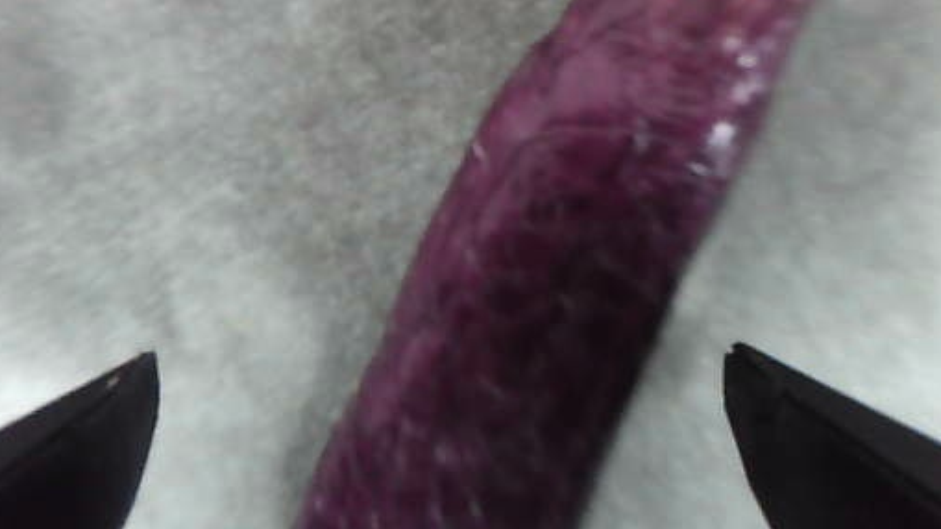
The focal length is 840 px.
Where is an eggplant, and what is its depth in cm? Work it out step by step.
Location: (440, 515)
Edge pixels: (468, 147), (693, 251)
Size in the image = sqrt((693 - 468)^2 + (251 - 147)^2) = 248 px
Real size ≈ 3.4 cm
Distance from the camera = focal length * real size / size in the image = 840 * 3.4 / 248 = 11.5 cm
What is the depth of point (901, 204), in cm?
13.7
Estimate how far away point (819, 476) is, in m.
0.106
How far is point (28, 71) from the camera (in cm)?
14.5
